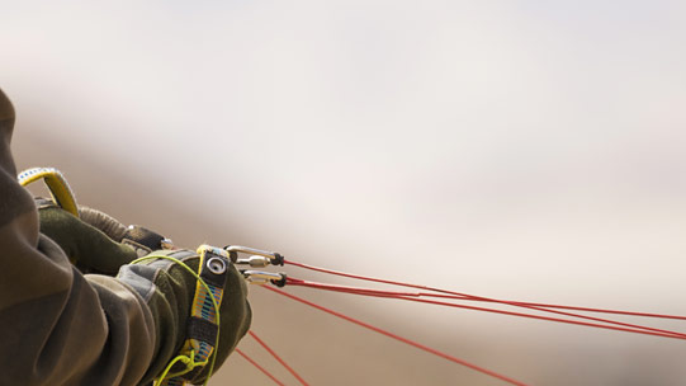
range the spot at pixel (185,356) to the metal carabiner seen at (254,257) - 0.236 m
the glove seen at (179,302) distance from viewpoint - 0.967 m
further back: the metal carabiner seen at (254,257) or the yellow webbing strap seen at (193,343) - the metal carabiner
the glove seen at (179,302) to the yellow webbing strap seen at (193,343) dist - 0.036 m
the spot at pixel (185,356) depth value - 0.970 m
the spot at pixel (8,248) depth estimate - 0.735 m
